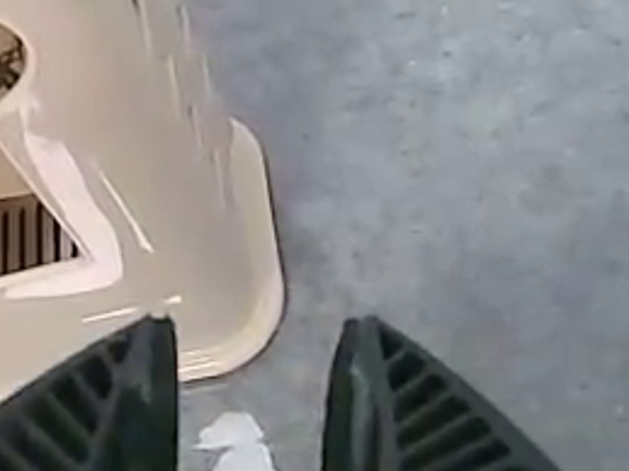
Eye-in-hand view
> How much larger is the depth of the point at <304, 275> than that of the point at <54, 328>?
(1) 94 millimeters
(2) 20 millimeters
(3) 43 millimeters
(3) 43 millimeters
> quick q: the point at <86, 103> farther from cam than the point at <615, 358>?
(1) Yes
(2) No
(2) No
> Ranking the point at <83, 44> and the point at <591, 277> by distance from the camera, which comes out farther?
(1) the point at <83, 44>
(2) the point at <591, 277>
(2) the point at <591, 277>
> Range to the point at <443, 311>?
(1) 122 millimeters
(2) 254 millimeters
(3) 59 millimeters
(2) 254 millimeters
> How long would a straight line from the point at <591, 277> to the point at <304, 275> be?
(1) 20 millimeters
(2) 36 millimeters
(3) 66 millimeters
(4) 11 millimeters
(3) 66 millimeters
